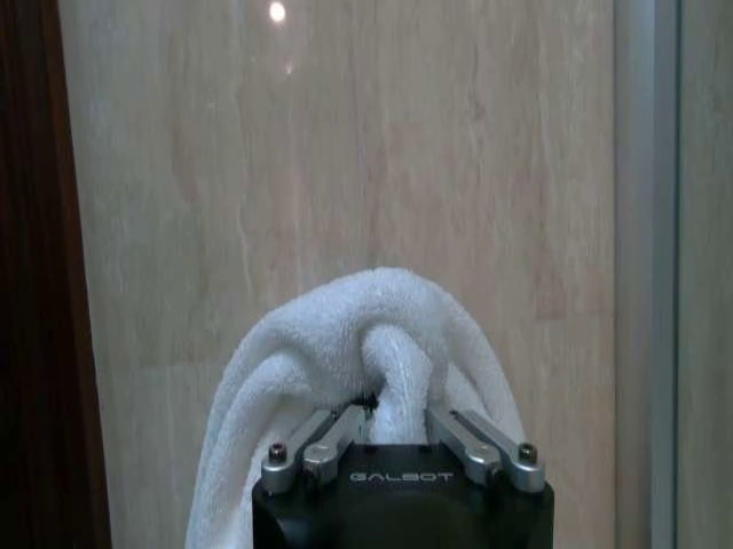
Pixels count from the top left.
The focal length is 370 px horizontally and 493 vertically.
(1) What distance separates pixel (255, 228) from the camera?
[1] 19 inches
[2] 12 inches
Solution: [2]
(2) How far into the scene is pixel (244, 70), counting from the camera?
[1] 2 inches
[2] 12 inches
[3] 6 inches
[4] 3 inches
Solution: [2]
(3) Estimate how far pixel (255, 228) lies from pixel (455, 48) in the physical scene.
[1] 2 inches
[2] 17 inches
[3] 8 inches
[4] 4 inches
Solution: [3]
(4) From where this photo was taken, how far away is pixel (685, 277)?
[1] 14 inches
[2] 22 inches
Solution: [1]
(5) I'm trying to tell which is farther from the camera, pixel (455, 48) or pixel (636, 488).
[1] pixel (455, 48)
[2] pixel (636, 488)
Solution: [2]
